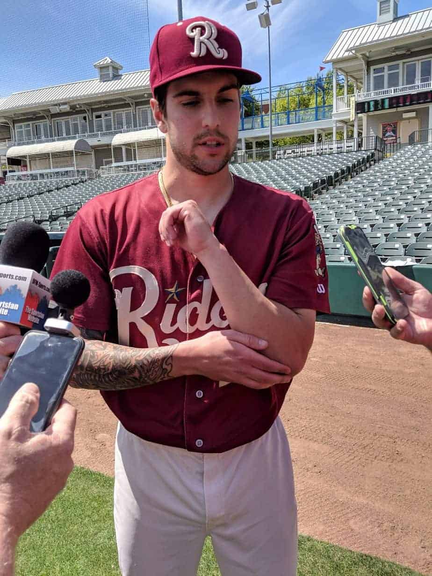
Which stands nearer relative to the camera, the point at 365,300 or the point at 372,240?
the point at 365,300

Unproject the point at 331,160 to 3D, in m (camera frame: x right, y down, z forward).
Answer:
(5.34, -5.92, 20.59)

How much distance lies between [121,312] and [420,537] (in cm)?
234

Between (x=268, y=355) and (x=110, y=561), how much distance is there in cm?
190

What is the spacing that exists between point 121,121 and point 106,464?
126 feet

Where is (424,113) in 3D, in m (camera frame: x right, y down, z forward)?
(12.60, -10.51, 26.84)

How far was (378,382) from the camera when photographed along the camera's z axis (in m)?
4.66

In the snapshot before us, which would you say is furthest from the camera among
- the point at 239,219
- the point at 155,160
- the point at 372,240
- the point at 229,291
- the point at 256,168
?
the point at 155,160

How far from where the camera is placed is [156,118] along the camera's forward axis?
5.51ft

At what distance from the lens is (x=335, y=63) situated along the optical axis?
29.5 metres

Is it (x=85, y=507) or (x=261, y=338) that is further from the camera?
(x=85, y=507)

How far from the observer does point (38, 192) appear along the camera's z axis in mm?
26469

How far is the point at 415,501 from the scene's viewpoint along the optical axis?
2926 mm

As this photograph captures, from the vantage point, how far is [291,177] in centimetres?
1733

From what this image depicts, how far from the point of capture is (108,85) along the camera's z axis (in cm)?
3828

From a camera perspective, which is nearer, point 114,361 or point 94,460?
point 114,361

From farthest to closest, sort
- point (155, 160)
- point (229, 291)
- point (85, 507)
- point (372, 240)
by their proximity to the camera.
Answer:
point (155, 160) > point (372, 240) > point (85, 507) > point (229, 291)

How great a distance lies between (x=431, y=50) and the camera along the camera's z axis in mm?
26688

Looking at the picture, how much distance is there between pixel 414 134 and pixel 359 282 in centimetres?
2473

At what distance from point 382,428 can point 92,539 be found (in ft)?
8.01

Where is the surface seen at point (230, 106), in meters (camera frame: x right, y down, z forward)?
(0.05, -0.63, 1.55)

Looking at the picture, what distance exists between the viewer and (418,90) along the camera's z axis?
25875 millimetres

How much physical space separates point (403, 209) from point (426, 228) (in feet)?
6.48
